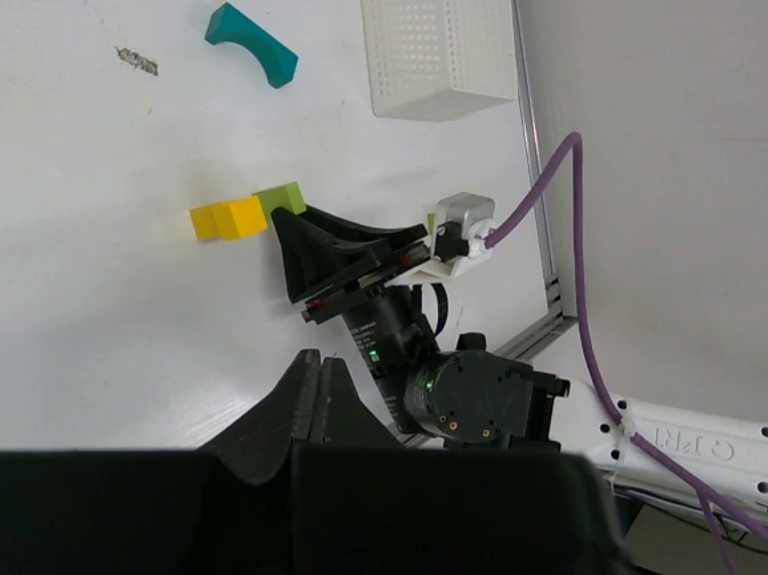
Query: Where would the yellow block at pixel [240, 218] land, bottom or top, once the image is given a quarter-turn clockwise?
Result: top
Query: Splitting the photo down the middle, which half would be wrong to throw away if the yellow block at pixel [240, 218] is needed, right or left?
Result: left
